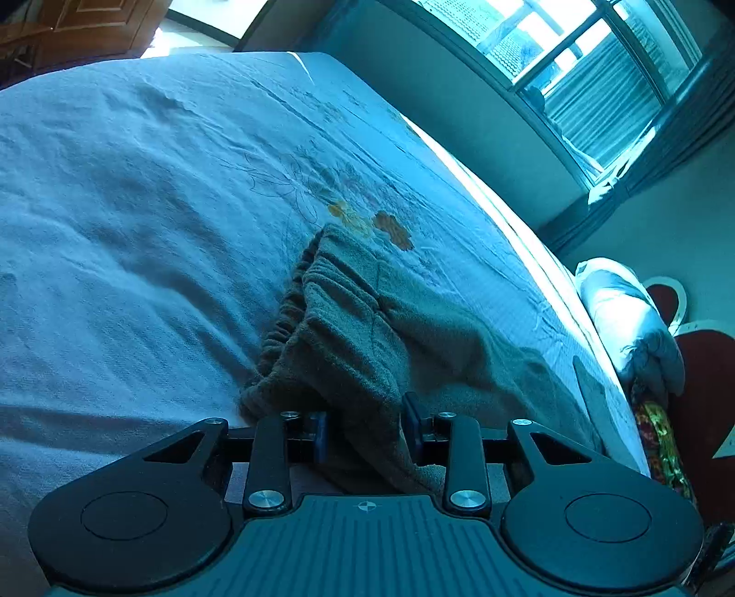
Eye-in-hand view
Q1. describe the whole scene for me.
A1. the view is tilted and has a strong blue tint, looking across a bed with a wrinkled, flower-decorated sheet and a crumpled grey garment on it. a black gripper fills the bottom of the frame, and a strip of sunlight falls along the far side of the bed. behind it are a window with a curtain, a pillow and dark red shapes with pale edges on the right, and some brown wooden furniture or a door at the top left.

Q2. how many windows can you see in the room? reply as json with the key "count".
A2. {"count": 1}

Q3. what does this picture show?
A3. a grey piece of clothing lies bunched up on a bed with a pale blue sheet, with a black gripper reaching toward it in a bedroom.

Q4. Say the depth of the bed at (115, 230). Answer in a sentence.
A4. From the lens, the bed at (115, 230) is about 0.139 m away.

